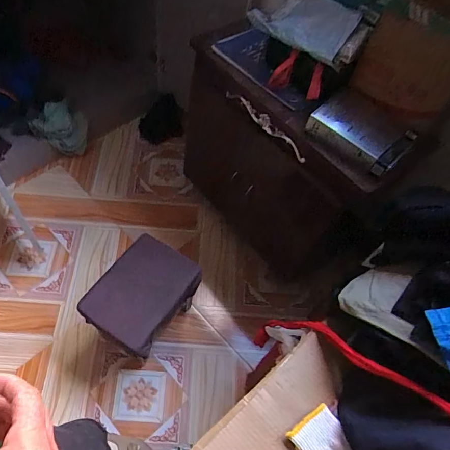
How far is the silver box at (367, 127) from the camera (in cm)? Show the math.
Edge pixels: (319, 105), (402, 158)
True span ~ 20.3 cm
Span in pixels = sqrt((402 - 319)**2 + (158 - 105)**2) = 98 px
Focal length ~ 380 px
Distance = focal length * true span / span in pixels = 380 * 20.3 / 98 = 78.7 cm
